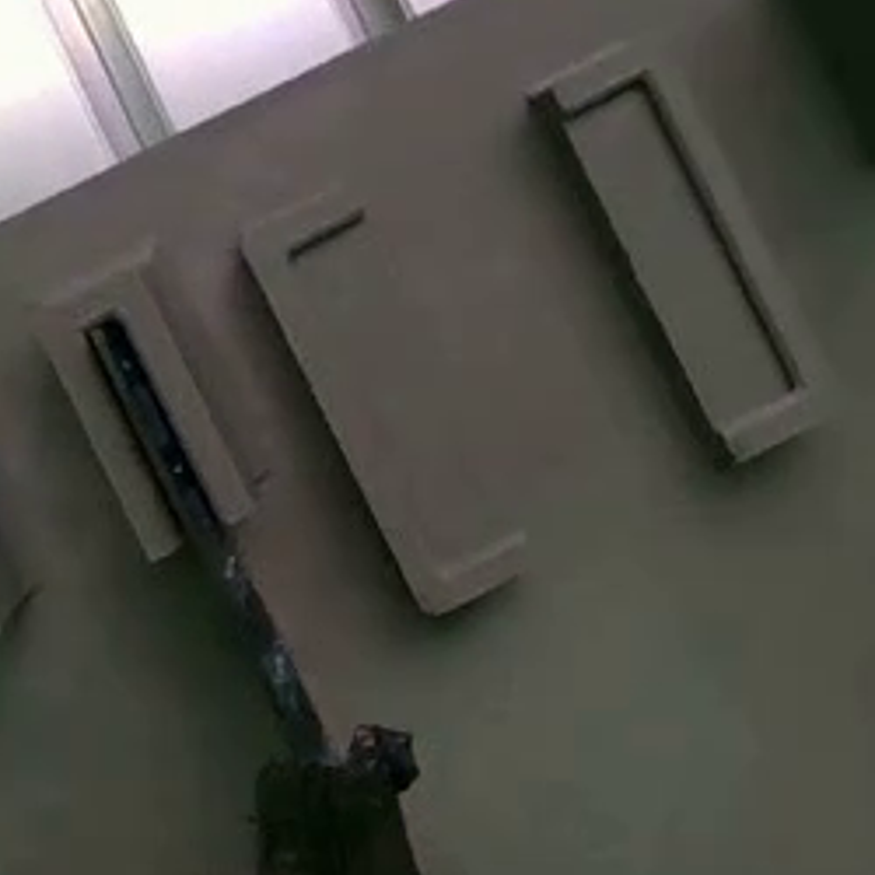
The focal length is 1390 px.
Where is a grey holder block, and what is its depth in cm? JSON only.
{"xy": [631, 124], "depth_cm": 19.2}
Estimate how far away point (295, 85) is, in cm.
20.0
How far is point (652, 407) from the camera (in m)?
0.200
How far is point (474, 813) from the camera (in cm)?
19.9
